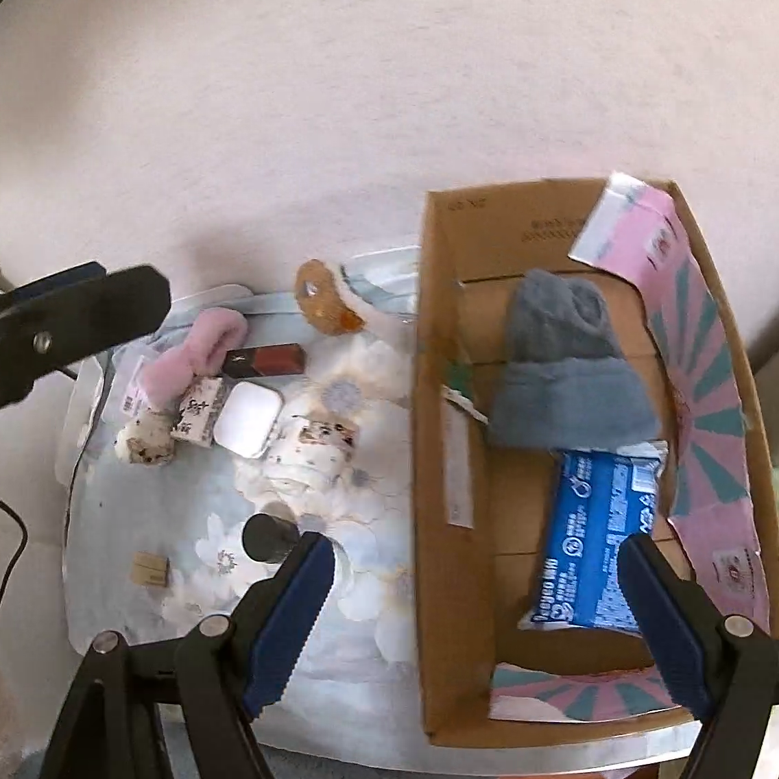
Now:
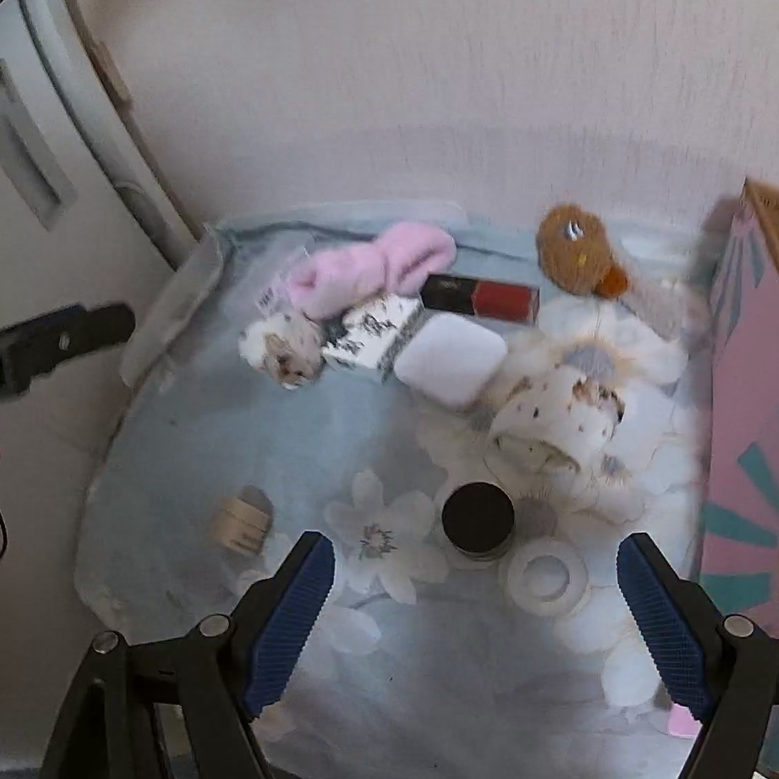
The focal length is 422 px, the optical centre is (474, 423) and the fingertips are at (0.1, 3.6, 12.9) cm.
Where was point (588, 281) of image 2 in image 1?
[331, 327]
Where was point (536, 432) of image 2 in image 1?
[281, 472]
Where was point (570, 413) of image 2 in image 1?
[299, 454]
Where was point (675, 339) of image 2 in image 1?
[409, 355]
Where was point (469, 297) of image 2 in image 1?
[252, 365]
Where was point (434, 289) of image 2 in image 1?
[232, 363]
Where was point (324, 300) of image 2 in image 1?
[160, 398]
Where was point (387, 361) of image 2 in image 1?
[209, 432]
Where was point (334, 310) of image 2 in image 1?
[169, 403]
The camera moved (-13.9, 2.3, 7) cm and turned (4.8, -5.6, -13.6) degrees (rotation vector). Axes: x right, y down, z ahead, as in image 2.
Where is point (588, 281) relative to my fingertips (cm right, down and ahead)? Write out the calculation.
Same point in image 1: (331, 327)
Lens distortion: too large to triangulate
Depth by eye ≈ 25.5 cm
Right of the camera ≈ 7.4 cm
Down from the camera ≈ -9.2 cm
Offset = (right, down, depth) − fingertips = (7.4, -9.2, 25.5) − (0.1, 3.6, 12.9) = (7.3, -12.8, 12.6) cm
Between the fingers? no
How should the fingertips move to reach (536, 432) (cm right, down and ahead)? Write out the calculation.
Same point in image 1: (281, 472)
Lens distortion: too large to triangulate
Depth by eye ≈ 21.6 cm
Right of the camera = (x − centre x) × depth ÷ focal length = (536 − 474) × 21.6 ÷ 422 = 3.2 cm
Down from the camera = (y − centre y) × depth ÷ focal length = (432 − 423) × 21.6 ÷ 422 = 0.5 cm
Offset = (right, down, depth) − fingertips = (3.2, 0.5, 21.6) − (0.1, 3.6, 12.9) = (3.1, -3.1, 8.7) cm
Between the fingers? no
